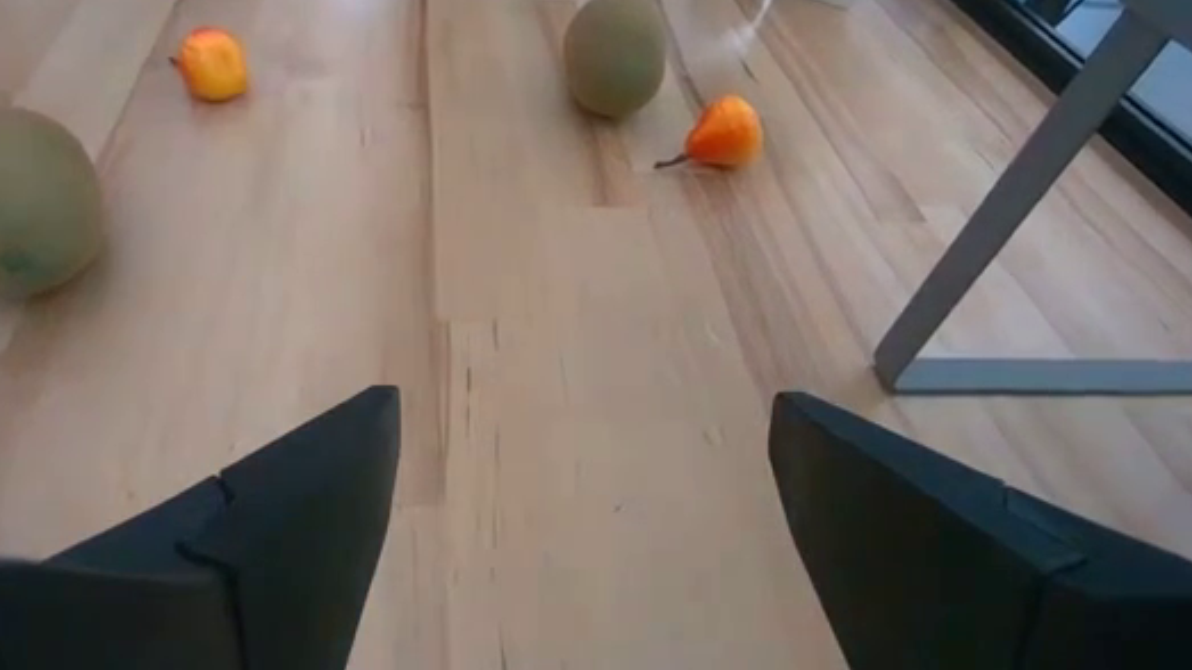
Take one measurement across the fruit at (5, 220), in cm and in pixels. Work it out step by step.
True span: about 6.2 cm
Opposite edges: (5, 108), (5, 297)
Apparent span = 297 - 108 = 189 px
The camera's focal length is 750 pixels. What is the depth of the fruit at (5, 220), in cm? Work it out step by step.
Distance = focal length * true span / apparent span = 750 * 6.2 / 189 = 24.6 cm
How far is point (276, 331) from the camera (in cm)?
25.7
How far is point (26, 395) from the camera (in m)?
0.227
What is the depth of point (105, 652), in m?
0.043
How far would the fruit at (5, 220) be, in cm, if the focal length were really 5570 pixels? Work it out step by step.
Distance = focal length * true span / apparent span = 5570 * 6.2 / 189 = 182.7 cm
